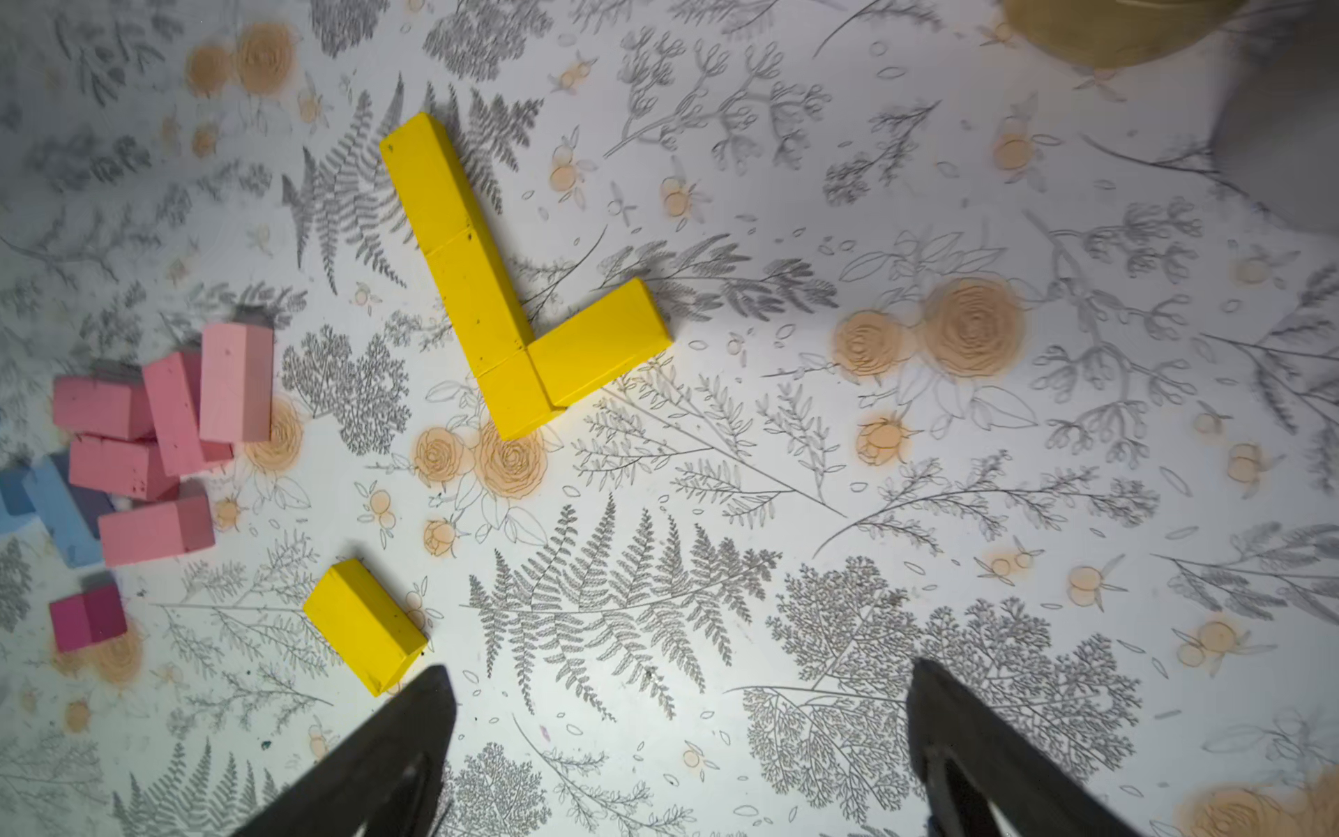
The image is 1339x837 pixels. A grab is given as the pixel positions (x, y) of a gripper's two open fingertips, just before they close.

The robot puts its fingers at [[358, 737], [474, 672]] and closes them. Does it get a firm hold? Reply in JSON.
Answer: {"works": false, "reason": "misses"}

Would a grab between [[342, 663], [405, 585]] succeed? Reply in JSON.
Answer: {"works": true}

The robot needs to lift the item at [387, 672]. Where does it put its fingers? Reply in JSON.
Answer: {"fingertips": [[330, 557], [419, 681]]}

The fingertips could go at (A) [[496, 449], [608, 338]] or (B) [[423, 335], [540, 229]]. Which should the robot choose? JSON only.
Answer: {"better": "B", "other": "finger_hits_object"}

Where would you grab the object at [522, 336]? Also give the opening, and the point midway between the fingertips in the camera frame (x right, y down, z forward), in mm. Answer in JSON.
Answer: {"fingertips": [[437, 308], [520, 251]], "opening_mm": 53, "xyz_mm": [-99, -66, 235]}

